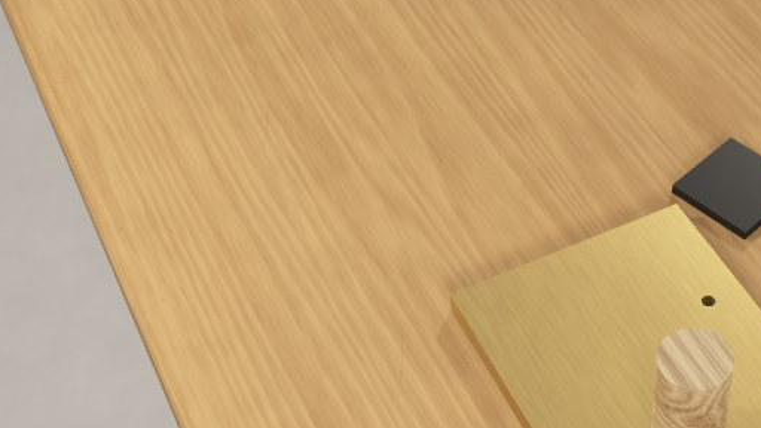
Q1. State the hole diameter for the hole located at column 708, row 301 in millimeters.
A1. 7 mm.

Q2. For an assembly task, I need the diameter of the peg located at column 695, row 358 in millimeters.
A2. 35 mm.

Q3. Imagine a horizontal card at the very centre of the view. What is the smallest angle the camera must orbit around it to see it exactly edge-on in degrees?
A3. 48°.

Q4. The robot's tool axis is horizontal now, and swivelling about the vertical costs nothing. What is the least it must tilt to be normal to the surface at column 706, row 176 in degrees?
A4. 90°.

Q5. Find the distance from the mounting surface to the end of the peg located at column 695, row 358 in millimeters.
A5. 59 mm.

